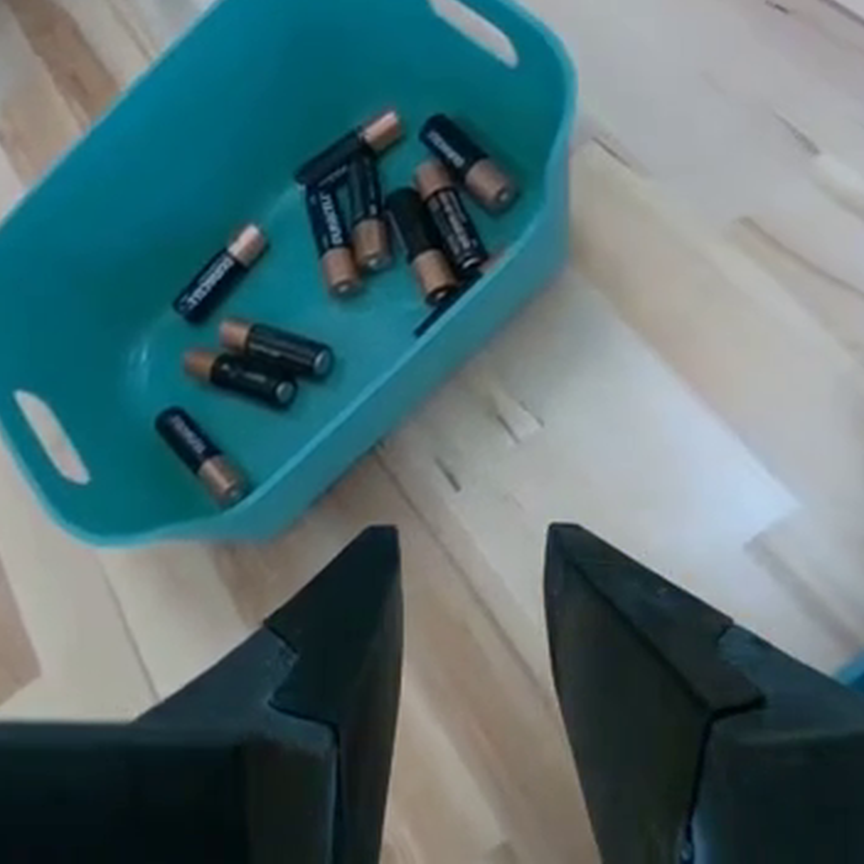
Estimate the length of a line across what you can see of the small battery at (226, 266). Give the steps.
Real size ≈ 4.8 cm
Endpoints: (183, 317), (259, 230)
Size in pixels = √((259 - 183)² + (317 - 230)²) = 116 px
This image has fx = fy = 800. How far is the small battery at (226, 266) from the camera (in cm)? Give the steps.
Depth = focal length · real size / size in pixels = 800 · 4.8 / 116 = 33.1 cm
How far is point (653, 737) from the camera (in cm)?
7.1
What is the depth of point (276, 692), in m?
0.062
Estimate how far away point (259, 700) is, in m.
0.061
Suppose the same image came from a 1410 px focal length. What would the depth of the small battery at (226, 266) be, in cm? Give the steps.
Depth = focal length · real size / size in pixels = 1410 · 4.8 / 116 = 58.3 cm
